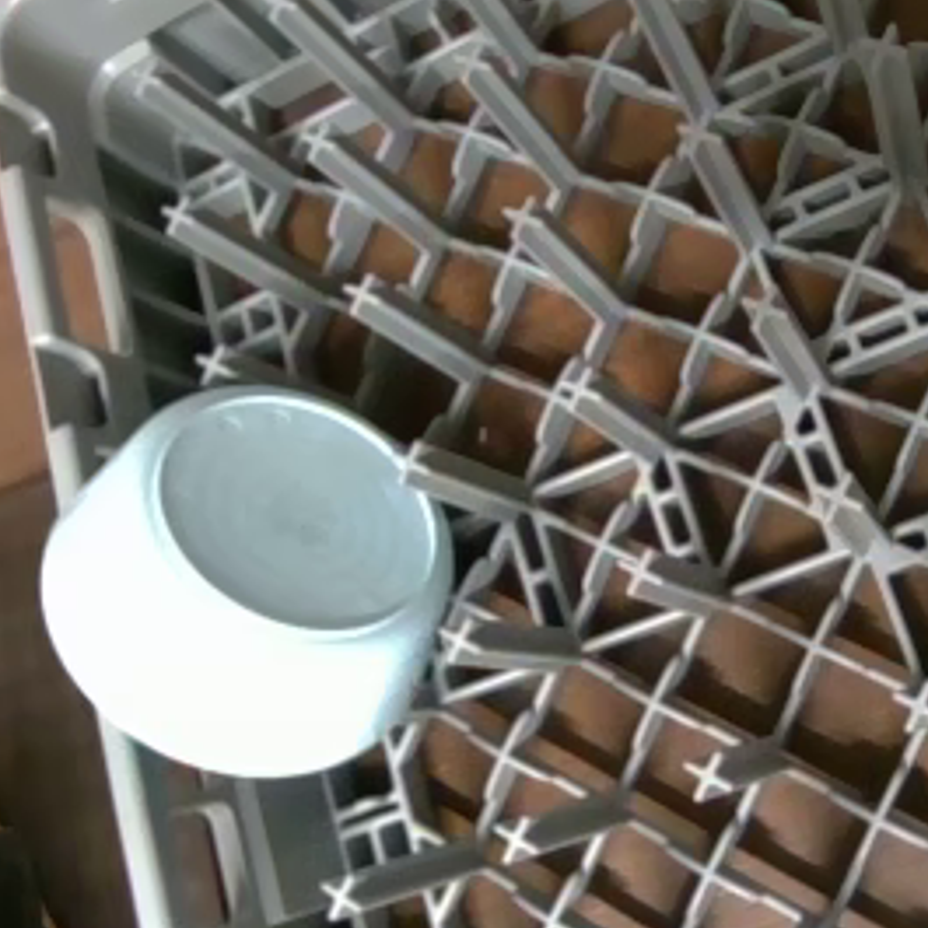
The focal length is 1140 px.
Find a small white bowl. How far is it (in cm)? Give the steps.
Pixel: (243, 576)
Endpoints: (75, 505), (426, 655)
Size in the image = sqrt((426 - 75)**2 + (655 - 505)**2) = 382 px
Real size ~ 10.2 cm
Depth = focal length * real size / size in the image = 1140 * 10.2 / 382 = 30.4 cm
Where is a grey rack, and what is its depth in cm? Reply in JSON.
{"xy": [866, 232], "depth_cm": 37.1}
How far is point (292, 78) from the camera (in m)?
0.45
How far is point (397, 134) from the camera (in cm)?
42.5
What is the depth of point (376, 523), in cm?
33.0
